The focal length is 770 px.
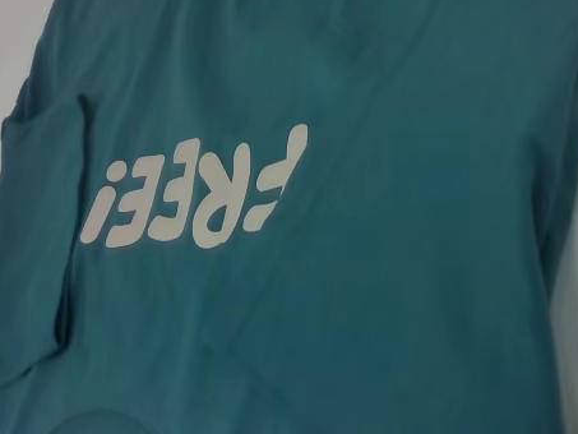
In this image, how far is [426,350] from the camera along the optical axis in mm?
245

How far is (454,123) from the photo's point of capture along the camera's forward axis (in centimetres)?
27.7

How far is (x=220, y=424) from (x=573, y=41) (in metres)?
0.191

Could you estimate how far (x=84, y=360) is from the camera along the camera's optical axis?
0.403 meters

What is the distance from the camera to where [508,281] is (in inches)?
9.17

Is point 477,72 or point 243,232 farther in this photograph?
point 243,232

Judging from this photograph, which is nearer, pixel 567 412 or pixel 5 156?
pixel 567 412

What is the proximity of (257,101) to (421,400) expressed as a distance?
0.190m

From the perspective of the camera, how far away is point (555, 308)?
23.1cm

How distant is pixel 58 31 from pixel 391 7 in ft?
1.137

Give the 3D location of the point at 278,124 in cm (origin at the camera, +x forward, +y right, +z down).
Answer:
(35.9, -0.5, -4.3)

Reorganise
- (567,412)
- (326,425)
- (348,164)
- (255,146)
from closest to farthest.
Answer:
(567,412), (326,425), (348,164), (255,146)

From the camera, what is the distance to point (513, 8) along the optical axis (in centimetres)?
27.9

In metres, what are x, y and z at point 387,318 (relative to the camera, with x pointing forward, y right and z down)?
(0.263, 0.034, 0.035)

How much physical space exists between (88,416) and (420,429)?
20.2 centimetres

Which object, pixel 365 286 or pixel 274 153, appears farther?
pixel 274 153

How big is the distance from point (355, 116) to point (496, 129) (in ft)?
0.247

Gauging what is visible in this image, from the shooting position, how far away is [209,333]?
33.3 centimetres

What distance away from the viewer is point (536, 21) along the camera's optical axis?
0.268m

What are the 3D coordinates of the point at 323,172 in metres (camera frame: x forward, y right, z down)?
(0.321, 0.014, -0.018)

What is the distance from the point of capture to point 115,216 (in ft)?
1.434

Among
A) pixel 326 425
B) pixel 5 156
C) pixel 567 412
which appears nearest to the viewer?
pixel 567 412

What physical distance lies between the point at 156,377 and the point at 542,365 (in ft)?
0.624
